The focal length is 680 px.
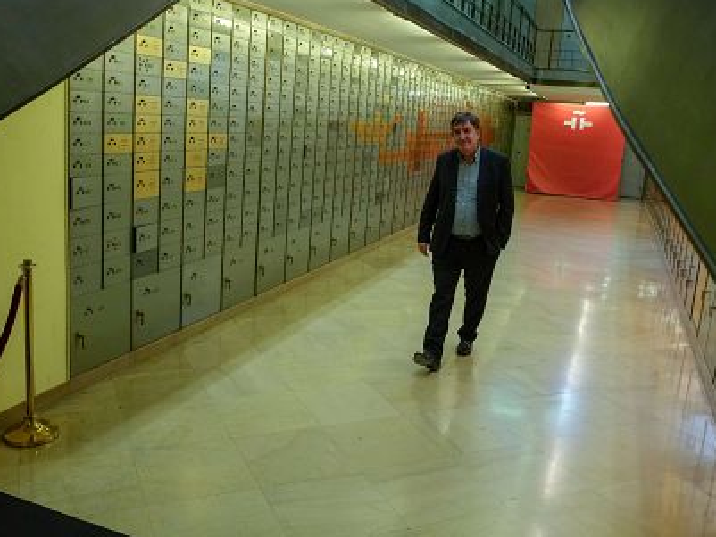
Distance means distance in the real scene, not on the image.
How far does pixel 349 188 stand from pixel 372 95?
117 centimetres

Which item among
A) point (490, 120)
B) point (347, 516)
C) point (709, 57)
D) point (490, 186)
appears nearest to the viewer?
point (709, 57)

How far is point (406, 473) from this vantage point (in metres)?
3.18

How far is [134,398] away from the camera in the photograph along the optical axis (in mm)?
3806

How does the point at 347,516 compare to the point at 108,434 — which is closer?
the point at 347,516

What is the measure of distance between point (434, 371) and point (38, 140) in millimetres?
2720

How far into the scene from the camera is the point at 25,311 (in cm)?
325

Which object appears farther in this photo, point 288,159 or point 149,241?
point 288,159

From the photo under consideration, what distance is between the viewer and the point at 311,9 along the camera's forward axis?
17.4 feet

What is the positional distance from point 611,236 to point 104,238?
9149 mm

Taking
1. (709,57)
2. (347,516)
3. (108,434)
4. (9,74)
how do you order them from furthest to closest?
(108,434) > (347,516) > (9,74) > (709,57)

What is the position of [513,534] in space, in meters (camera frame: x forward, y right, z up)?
(2.76, 0.62, -1.07)

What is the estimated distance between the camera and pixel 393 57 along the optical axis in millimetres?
8434

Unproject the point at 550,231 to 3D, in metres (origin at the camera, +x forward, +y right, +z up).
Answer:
(11.04, 3.15, 0.62)

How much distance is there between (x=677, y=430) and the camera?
3842 mm

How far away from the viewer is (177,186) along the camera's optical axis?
14.8 ft

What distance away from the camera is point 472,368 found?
180 inches

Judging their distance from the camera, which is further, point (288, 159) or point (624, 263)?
point (624, 263)

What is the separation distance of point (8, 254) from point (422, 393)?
7.84 ft

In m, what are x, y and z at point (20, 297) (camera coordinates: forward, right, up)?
(3.19, -1.59, -0.13)

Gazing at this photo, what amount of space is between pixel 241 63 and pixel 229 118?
441 millimetres

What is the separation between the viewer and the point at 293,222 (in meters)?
6.31

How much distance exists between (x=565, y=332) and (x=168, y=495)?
145 inches
